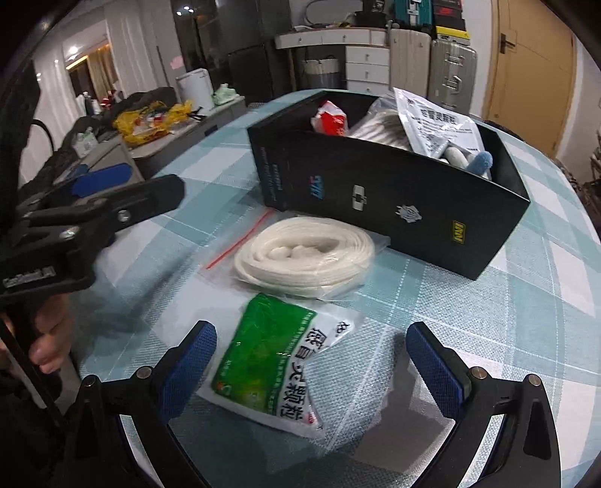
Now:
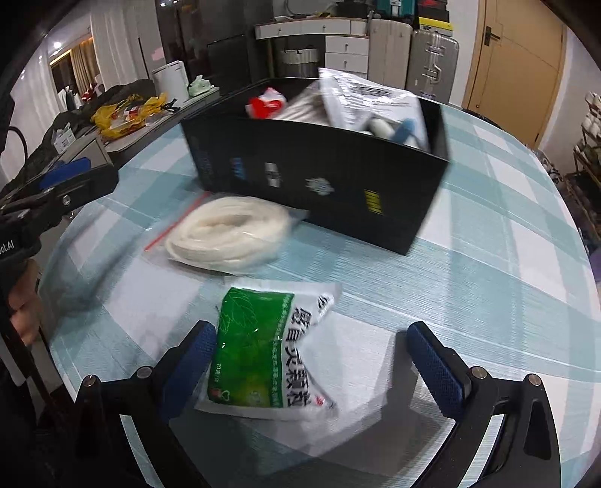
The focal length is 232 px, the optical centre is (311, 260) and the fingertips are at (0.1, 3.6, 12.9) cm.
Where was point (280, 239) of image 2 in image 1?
[369, 265]
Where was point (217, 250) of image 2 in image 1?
[310, 275]
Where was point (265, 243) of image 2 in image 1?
[360, 269]
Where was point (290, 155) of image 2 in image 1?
[376, 179]
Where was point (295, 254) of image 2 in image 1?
[380, 280]
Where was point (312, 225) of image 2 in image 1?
[393, 251]
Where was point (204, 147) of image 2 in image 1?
[274, 161]
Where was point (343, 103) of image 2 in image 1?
[418, 127]
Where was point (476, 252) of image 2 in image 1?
[527, 274]
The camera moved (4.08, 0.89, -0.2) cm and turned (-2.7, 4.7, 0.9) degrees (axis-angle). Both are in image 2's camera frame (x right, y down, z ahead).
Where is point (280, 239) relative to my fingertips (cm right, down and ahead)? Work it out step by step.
In image 1: (369, 265)
Lens distortion: small
Without the rotation = (369, 265) rotated by (2.7, -4.7, -0.9) degrees = (349, 253)
Shift in x = 349 - 280 = 69 px
Pixels from centre = 349 - 311 = 38 px
Depth = (focal length * move right - pixels from centre * move ahead) / shift = (232 * 4.08 - 38 * (-0.2)) / 69 = (946.56 - (-7.6)) / 69 = 954.16 / 69 = 13.8 cm
Right of the camera = (x - centre x) * depth / focal length = (280 - 311) * 13.8 / 232 = -1.8 cm
Down from the camera = (y - centre y) * depth / focal length = (239 - 260) * 13.8 / 232 = -1.2 cm
From the fingertips = (right, down, depth) - fingertips = (-1.8, -1.2, 13.8) - (0.1, 3.6, 12.9) = (-1.9, -4.8, 0.9) cm
Between the fingers? no
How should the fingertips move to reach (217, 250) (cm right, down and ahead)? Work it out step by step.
In image 1: (310, 275)
Lens distortion: too large to triangulate
Depth by eye ≈ 11.9 cm
Right of the camera ≈ -5.2 cm
Down from the camera ≈ -0.5 cm
From the fingertips = (right, down, depth) - fingertips = (-5.2, -0.5, 11.9) - (0.1, 3.6, 12.9) = (-5.3, -4.1, -1.0) cm
Between the fingers? no
